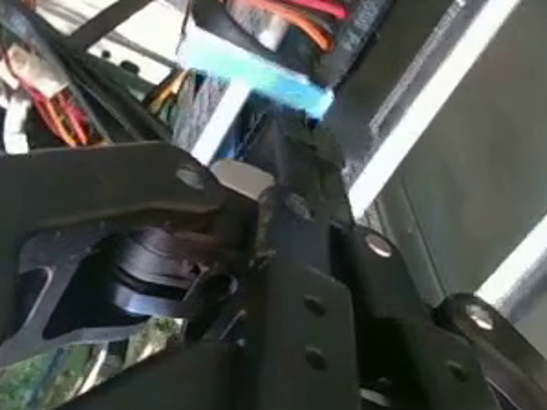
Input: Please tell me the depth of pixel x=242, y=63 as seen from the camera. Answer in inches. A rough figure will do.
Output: 6 in
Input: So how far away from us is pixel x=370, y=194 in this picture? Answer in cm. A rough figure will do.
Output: 18 cm
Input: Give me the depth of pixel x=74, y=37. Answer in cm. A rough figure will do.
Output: 26 cm
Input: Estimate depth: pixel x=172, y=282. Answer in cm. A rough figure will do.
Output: 11 cm
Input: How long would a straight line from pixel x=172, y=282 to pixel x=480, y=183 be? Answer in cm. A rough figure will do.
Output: 16 cm
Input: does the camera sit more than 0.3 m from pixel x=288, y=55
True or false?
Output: false
